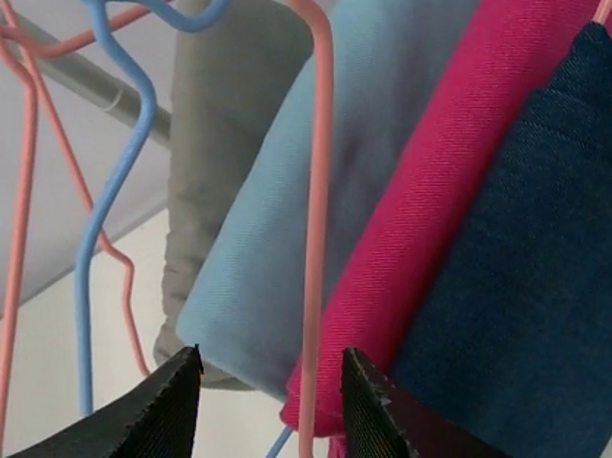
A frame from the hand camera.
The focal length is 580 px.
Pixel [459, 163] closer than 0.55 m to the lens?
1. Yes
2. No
1.
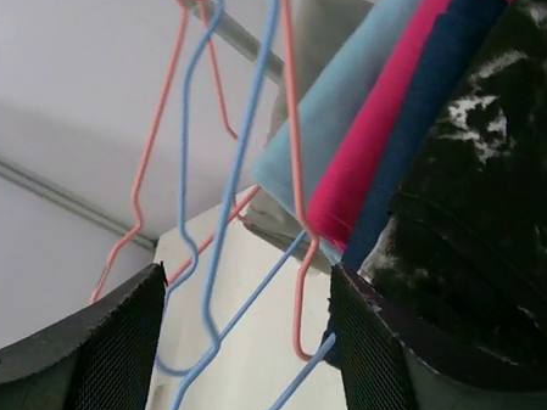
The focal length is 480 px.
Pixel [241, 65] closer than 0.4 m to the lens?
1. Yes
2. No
2.
